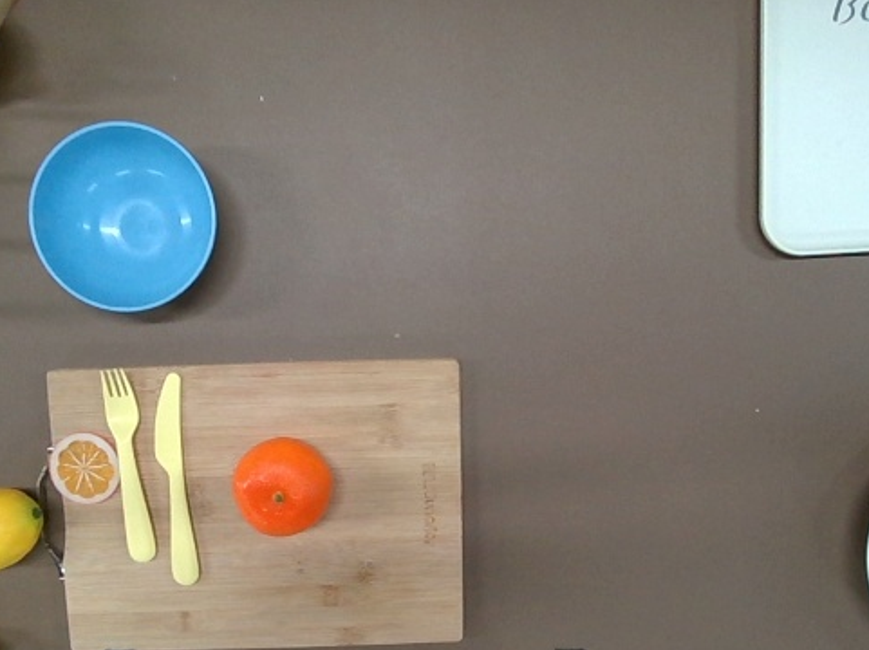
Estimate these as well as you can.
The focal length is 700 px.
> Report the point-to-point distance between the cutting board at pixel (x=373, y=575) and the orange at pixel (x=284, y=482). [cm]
12.2 centimetres
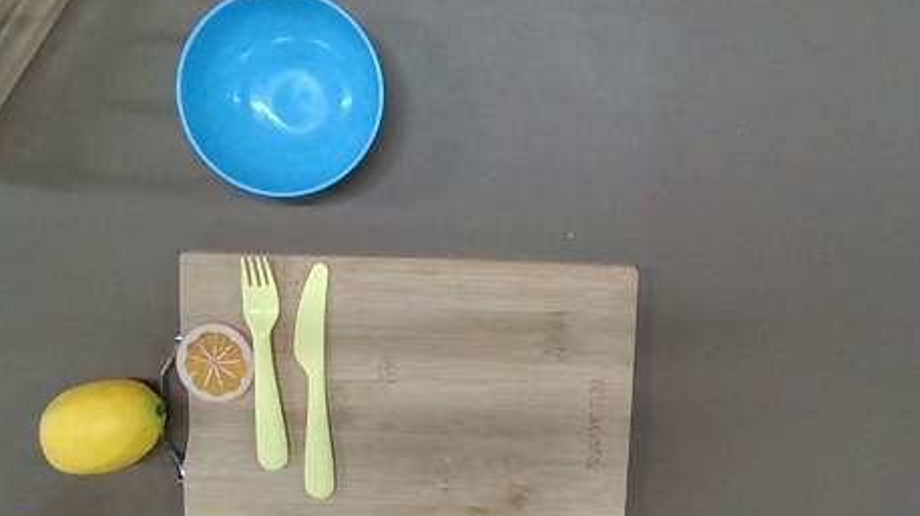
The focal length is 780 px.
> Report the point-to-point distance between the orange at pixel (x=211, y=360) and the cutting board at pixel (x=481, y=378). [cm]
19.5 centimetres
